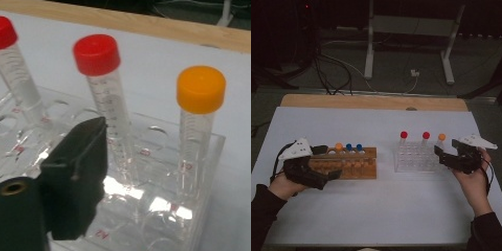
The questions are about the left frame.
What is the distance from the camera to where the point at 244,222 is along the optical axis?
0.18 m

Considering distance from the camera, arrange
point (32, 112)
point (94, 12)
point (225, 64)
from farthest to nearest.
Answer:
point (94, 12) > point (225, 64) > point (32, 112)

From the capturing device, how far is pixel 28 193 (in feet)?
0.21

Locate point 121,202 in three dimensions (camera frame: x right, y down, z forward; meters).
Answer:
(-0.001, 0.038, 0.128)

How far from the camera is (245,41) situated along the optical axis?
361 millimetres

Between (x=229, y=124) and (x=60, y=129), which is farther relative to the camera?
(x=229, y=124)

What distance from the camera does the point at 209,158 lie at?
0.13m

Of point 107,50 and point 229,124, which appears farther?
point 229,124

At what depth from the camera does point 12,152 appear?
0.16m

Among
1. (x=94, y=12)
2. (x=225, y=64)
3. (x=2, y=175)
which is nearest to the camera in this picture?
(x=2, y=175)

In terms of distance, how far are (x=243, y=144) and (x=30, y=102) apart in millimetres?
177

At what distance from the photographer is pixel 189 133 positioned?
12.2 cm

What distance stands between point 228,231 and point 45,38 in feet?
1.17

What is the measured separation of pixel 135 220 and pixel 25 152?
79 millimetres

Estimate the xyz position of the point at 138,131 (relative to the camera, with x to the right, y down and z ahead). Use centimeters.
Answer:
(0.8, 0.3, 15.4)

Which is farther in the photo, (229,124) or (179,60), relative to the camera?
(179,60)

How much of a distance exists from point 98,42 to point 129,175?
68 mm

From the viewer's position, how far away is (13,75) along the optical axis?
166 millimetres

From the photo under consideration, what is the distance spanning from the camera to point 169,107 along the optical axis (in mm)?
264

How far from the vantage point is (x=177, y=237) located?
111 mm

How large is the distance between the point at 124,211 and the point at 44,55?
295mm

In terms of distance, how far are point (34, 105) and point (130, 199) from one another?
0.10m

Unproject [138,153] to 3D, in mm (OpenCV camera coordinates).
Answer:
(8, 16, 146)
